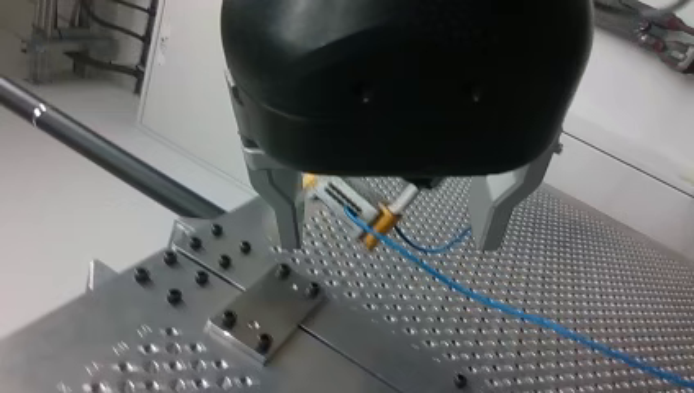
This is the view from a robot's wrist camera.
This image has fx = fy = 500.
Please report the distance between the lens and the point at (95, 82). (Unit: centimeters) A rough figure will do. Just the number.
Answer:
207
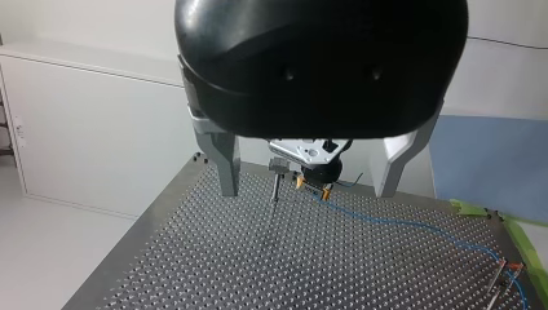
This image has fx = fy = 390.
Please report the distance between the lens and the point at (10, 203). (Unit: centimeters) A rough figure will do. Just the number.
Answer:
183
